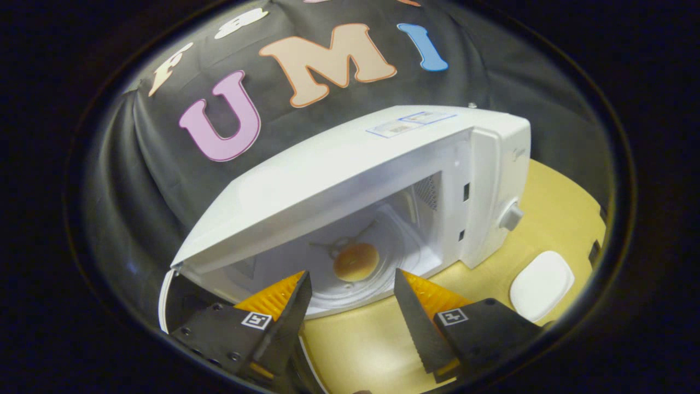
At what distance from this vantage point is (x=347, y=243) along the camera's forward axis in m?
0.325

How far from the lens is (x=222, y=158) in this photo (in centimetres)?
42.2

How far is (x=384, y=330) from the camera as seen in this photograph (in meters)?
0.199

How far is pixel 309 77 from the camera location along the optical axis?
1.196 ft

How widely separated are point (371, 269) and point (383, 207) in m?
0.169

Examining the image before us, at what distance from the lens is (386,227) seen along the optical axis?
33.0cm

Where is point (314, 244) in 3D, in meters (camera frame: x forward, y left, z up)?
(0.351, 0.075, -0.102)

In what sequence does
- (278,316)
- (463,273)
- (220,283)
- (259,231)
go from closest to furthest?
(278,316), (259,231), (220,283), (463,273)

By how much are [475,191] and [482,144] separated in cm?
6.0

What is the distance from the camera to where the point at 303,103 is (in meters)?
0.411

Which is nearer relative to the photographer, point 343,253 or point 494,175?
point 494,175

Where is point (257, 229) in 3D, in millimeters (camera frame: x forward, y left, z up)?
(111, 66, -22)

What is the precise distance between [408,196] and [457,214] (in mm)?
91

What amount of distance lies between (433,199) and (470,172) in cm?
5.3

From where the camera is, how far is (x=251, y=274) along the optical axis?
0.219m

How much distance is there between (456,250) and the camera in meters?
0.217

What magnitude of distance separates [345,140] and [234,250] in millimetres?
181

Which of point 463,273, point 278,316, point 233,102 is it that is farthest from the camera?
point 233,102

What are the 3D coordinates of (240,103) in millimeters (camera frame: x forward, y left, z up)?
(350, 315, 322)

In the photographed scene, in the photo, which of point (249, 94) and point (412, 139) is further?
point (249, 94)

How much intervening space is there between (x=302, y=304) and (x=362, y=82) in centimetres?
58.3

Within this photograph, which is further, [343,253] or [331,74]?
[331,74]

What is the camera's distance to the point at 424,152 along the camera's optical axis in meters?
0.114
